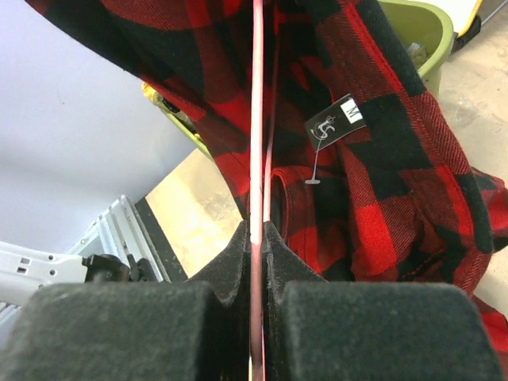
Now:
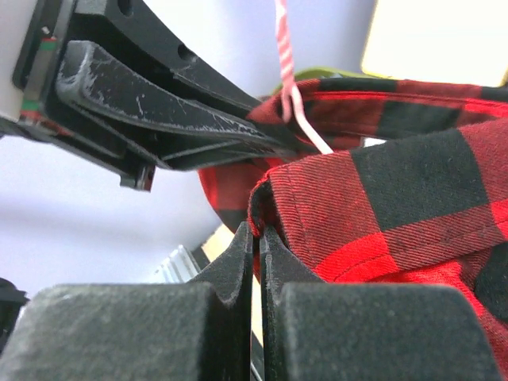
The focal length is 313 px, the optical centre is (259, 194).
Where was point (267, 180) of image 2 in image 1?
moved
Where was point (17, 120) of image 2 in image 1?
out of view
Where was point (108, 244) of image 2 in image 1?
[33, 184]
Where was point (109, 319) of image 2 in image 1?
on the gripper
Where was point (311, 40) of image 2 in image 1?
out of view
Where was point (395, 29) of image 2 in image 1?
out of view
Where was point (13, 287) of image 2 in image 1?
out of view
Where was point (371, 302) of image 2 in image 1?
on the gripper
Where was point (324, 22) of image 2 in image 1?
out of view
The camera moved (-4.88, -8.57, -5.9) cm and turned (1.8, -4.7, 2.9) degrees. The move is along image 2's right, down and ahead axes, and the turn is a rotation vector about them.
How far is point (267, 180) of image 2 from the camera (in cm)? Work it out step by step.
In image 1: it moved, so can't triangulate
Estimated depth ≈ 13.9 cm
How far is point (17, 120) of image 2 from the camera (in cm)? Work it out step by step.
In image 1: out of view, so can't triangulate
Estimated depth ≈ 10.8 cm
